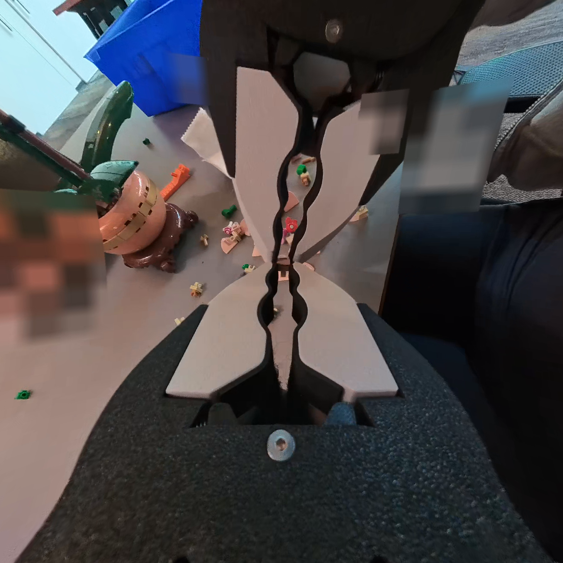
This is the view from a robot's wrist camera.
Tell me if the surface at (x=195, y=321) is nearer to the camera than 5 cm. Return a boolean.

False

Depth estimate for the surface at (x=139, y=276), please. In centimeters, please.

Roughly 26.2 cm.

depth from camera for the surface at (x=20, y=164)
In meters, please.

Depth: 0.242 m.

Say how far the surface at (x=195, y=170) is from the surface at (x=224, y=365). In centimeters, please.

30.9 cm

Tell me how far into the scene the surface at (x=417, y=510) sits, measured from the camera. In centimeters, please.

4.1 cm or so.

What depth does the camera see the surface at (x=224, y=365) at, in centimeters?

Its depth is about 7.1 cm.

